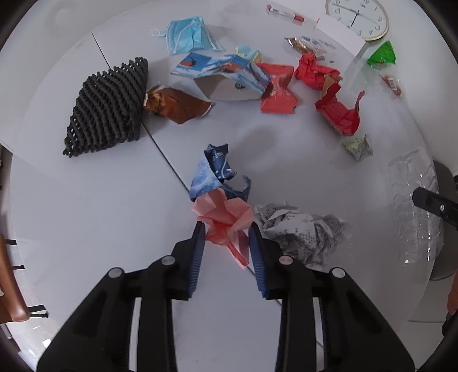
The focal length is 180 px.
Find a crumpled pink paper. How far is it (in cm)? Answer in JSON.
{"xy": [225, 215], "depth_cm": 11.8}
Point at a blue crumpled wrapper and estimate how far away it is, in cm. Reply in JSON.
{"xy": [215, 171], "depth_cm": 10.6}
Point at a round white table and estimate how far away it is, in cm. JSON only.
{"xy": [85, 200], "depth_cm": 12.8}
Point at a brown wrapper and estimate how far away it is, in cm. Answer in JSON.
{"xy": [177, 104], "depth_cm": 15.1}
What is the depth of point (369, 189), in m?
0.177
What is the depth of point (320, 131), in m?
0.189
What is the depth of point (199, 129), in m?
0.165
